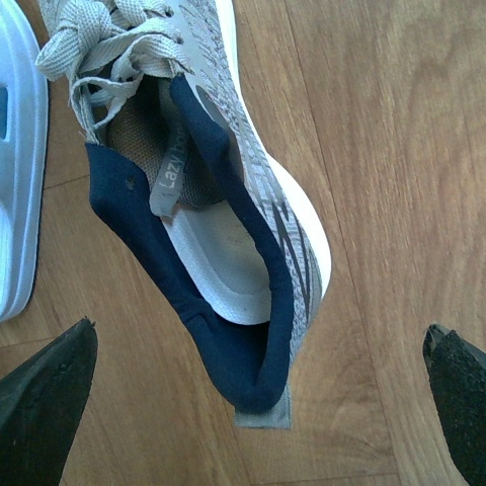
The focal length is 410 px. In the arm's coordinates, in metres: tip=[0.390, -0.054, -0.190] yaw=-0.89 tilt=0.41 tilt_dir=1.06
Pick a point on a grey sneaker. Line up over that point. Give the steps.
Grey sneaker: pixel (231, 203)
Going straight down, the gripper lands at: (265, 281)
Offset right in the picture ~ -0.012 m
Offset up in the picture ~ 0.031 m
Picture right, in the arm's axes = (cos(yaw), sin(yaw)) = (cos(-0.89), sin(-0.89)) = (0.629, -0.777)
Picture up, in the arm's axes = (-sin(yaw), cos(yaw)) = (0.777, 0.629)
Move = offset right * picture right + offset up * picture up = -0.012 * (0.629, -0.777) + 0.031 * (0.777, 0.629) = (0.017, 0.029) m
Target = tip + move = (0.390, -0.054) + (0.017, 0.029) = (0.407, -0.025) m
Distance to move = sqrt(0.017**2 + 0.029**2) = 0.034 m
Lined up already (within 0.02 m)? 0.034 >= 0.02, so no
